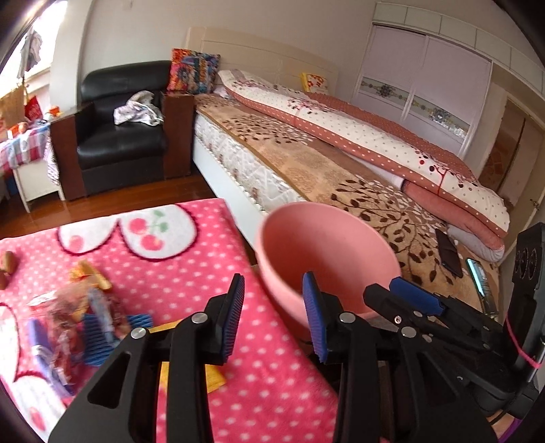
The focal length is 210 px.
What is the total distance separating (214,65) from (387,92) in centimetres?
220.4

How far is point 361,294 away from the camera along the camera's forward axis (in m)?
0.350

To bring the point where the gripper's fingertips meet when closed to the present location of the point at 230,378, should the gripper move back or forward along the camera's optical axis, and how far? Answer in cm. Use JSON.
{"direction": "forward", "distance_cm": 2.9}

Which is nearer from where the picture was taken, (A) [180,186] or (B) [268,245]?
(B) [268,245]

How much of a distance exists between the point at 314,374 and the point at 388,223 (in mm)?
354

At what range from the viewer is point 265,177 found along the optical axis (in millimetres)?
647

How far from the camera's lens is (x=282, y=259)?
1.299ft

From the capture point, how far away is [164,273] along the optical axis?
233 millimetres

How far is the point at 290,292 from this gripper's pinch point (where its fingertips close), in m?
0.091

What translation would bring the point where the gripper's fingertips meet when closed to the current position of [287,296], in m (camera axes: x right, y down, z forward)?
(0.016, 0.042, 0.085)

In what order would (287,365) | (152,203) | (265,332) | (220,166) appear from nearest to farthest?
(287,365) → (265,332) → (220,166) → (152,203)

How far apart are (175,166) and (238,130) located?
666mm

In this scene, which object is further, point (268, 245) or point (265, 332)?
point (268, 245)

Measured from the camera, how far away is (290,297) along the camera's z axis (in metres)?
0.211

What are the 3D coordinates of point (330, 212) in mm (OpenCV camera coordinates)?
(105, -22, 375)

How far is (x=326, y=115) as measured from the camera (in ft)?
2.324

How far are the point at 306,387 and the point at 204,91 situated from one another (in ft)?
5.816

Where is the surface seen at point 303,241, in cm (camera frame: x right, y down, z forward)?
(5.9, 3.2, 40.0)

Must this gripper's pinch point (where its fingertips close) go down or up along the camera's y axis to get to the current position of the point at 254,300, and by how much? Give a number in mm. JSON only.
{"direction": "down", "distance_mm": 51}

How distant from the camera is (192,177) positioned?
1299 millimetres

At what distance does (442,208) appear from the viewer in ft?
1.454

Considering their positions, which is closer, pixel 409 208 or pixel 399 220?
pixel 399 220

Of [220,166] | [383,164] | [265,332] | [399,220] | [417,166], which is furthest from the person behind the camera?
[220,166]

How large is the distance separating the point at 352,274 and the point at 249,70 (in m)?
1.894

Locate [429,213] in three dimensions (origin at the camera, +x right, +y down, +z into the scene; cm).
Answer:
(46.4, -3.4, 49.5)

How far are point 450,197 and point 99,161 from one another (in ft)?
5.040

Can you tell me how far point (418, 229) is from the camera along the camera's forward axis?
40.6 cm
